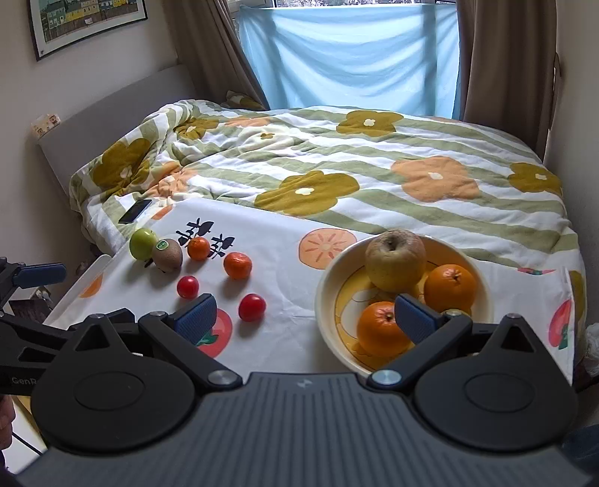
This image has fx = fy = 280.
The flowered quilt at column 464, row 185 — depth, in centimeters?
74.7

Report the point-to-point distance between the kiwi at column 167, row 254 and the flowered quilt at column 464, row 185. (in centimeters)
80.6

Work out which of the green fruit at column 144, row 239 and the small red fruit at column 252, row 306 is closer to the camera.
small red fruit

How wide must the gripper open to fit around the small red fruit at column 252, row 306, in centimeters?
3.1

